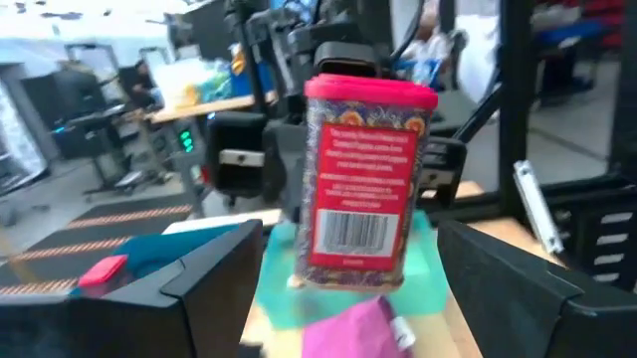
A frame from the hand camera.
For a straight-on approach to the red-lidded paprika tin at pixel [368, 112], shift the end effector 0.006 m to the right and 0.040 m up.
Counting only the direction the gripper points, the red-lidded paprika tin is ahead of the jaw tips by 0.013 m.
